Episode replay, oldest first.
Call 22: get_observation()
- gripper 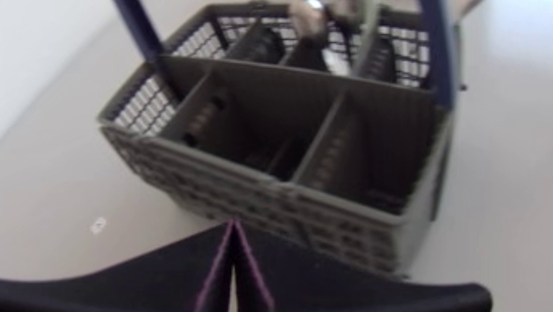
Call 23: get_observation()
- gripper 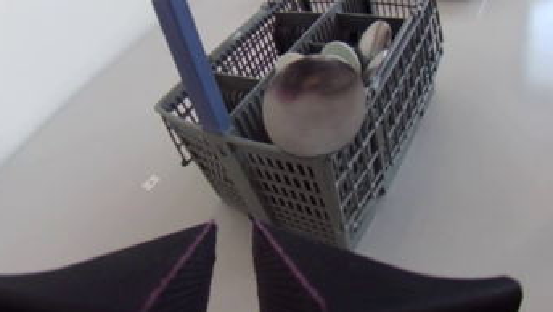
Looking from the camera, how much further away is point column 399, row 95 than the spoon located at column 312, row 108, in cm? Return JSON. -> {"result_cm": 10.7}
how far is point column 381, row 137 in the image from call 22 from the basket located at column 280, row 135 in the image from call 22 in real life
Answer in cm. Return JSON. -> {"result_cm": 8.4}
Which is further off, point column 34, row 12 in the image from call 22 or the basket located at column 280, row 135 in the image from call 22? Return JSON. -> {"result": "point column 34, row 12 in the image from call 22"}
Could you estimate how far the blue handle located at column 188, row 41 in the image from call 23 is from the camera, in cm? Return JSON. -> {"result_cm": 17.6}
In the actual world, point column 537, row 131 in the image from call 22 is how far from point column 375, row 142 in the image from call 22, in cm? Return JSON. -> {"result_cm": 17.2}
